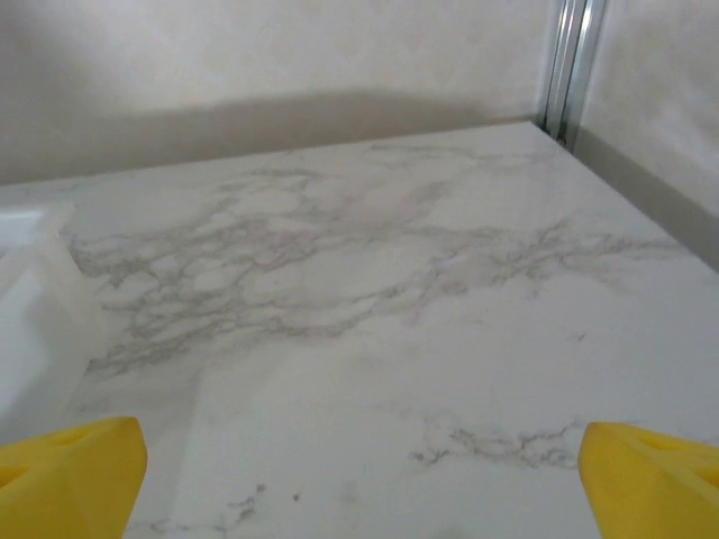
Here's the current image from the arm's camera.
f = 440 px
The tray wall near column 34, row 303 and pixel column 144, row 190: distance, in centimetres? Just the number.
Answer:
23.1
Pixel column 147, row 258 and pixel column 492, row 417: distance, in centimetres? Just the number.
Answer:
25.3
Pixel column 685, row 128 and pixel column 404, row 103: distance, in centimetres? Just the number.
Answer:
24.8
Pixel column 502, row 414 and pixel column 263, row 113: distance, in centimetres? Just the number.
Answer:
37.3
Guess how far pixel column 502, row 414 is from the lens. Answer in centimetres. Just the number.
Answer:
19.9
